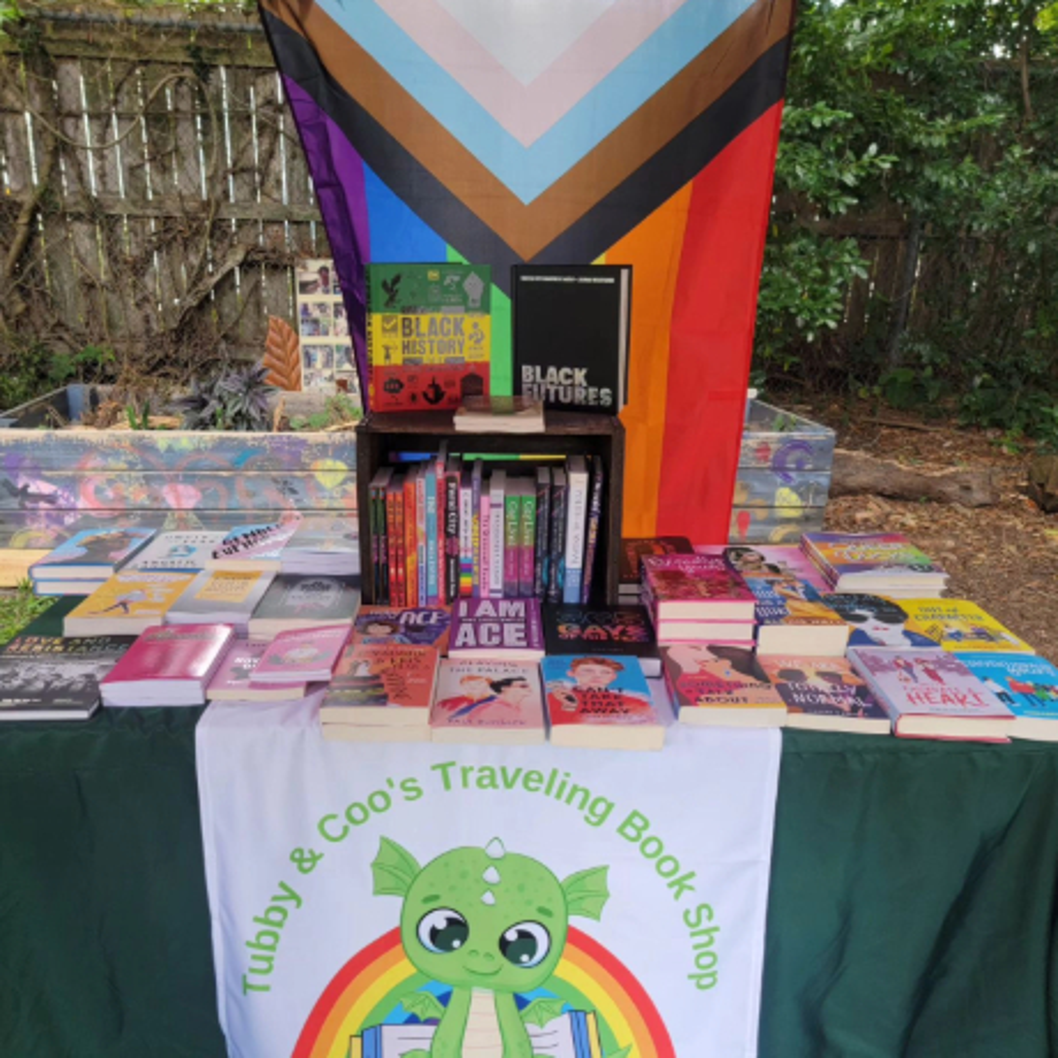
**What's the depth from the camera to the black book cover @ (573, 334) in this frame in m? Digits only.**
2.38

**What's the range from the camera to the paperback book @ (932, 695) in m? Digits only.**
1.99

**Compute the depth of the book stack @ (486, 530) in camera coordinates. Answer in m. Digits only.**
2.21

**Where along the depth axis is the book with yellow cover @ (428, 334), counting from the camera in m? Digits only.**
2.29

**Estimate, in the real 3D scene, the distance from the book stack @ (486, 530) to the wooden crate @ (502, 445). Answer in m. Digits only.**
0.16

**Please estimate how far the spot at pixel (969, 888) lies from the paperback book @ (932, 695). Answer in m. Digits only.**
0.28

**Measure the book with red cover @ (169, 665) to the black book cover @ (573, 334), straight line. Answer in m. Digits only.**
0.87

